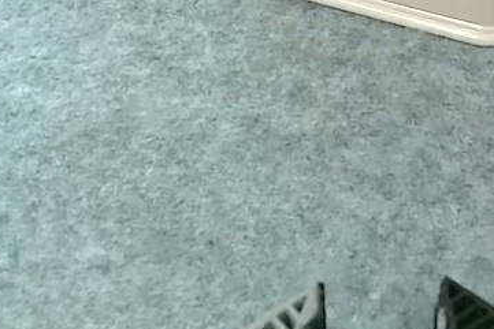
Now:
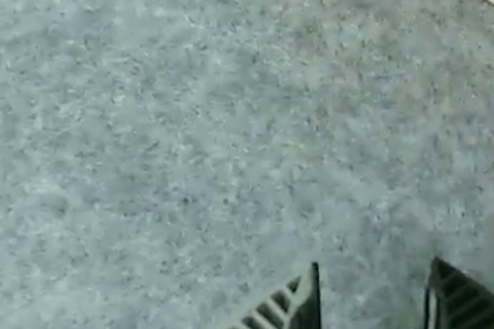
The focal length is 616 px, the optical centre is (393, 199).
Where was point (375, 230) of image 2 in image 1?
[381, 237]
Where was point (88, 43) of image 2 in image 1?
[120, 133]
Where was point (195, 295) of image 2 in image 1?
[227, 321]
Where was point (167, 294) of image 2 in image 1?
[203, 324]
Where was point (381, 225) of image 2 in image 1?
[385, 233]
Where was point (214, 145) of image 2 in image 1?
[230, 193]
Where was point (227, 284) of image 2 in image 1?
[254, 307]
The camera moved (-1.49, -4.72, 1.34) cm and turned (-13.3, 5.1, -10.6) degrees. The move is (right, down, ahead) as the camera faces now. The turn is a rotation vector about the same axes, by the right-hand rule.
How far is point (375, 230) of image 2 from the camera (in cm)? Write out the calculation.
Same point in image 1: (381, 237)
Lens distortion: small
Corrected for the turn = (381, 237) rotated by (13.3, -5.1, 10.6) degrees = (332, 85)
Shift in y = 85 - 230 = -145 px
Pixels from centre = 85 - 199 = -114 px
Depth = (focal length × move down - pixels from centre × move ahead) / shift = (616 × (-4.72) - (-114) × 1.34) / (-145) = (-2907.52 - (-152.76)) / (-145) = -2754.76 / (-145) = 19.0 cm
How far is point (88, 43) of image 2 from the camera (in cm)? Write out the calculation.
Same point in image 1: (120, 133)
Lens distortion: small
Corrected for the turn = (120, 133) rotated by (13.3, -5.1, 10.6) degrees = (64, -86)
Shift in y = -86 - 43 = -129 px
Pixels from centre = -86 - 199 = -285 px
Depth = (focal length × move down - pixels from centre × move ahead) / shift = (616 × (-4.72) - (-285) × 1.34) / (-129) = (-2907.52 - (-381.9)) / (-129) = -2525.62 / (-129) = 19.6 cm
